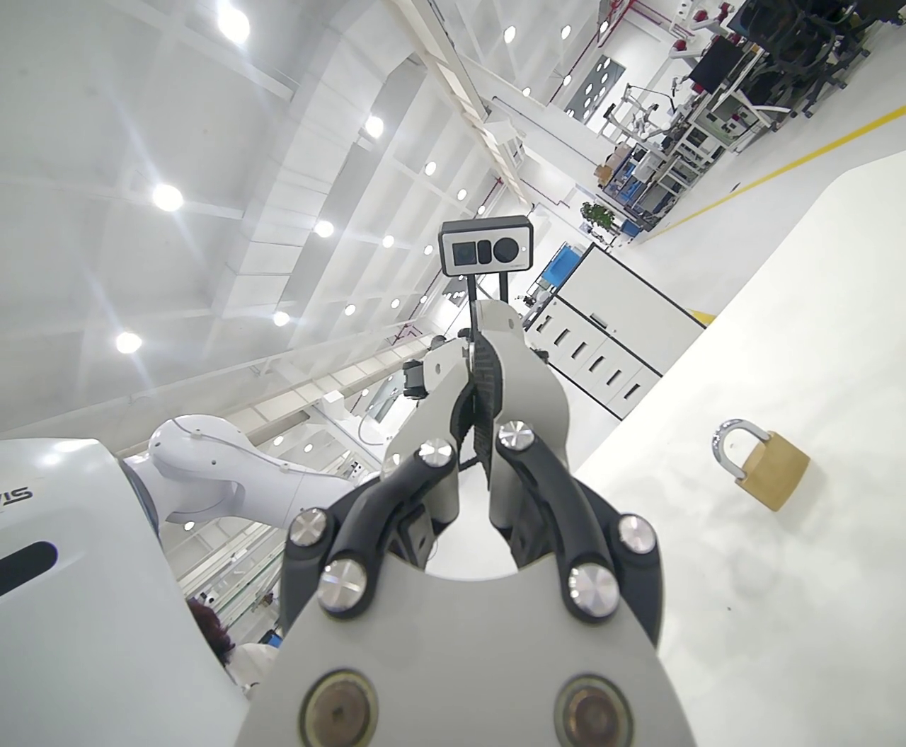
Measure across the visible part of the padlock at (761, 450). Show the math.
Physical span ~ 4.4 cm
Endpoints: (738, 484), (775, 432)
Apparent span = sqrt((775 - 738)**2 + (484 - 432)**2) = 64 px
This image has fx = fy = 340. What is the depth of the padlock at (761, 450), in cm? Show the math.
Depth = focal length * physical span / apparent span = 340 * 4.4 / 64 = 23.4 cm
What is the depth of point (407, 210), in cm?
488.7
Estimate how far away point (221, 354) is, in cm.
379.2
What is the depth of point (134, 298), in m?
2.696
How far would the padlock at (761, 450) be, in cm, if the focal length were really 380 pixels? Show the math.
Depth = focal length * physical span / apparent span = 380 * 4.4 / 64 = 26.1 cm
